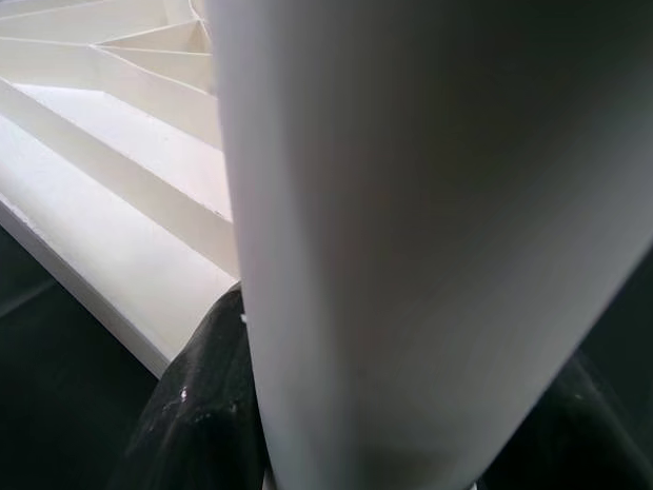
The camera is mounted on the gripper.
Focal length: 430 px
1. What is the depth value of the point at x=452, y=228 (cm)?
5.2 cm.
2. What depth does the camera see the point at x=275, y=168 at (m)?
0.057 m.
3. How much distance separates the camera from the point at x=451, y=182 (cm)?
4.9 cm.
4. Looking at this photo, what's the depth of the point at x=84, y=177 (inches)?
7.5 in.
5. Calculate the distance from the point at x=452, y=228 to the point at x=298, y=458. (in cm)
4.0 cm.
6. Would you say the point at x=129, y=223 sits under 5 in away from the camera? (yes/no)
No.
